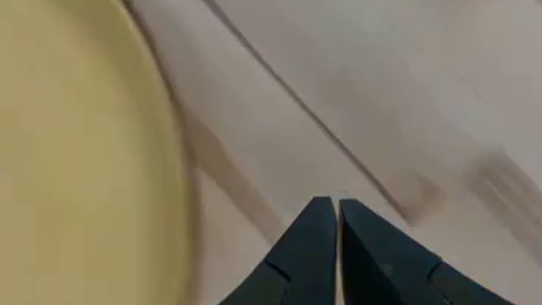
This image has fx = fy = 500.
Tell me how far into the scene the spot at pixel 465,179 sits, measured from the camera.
about 18.9 cm

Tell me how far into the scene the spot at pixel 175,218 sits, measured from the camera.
about 17.9 cm

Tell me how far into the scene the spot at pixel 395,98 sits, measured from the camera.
about 18.8 cm

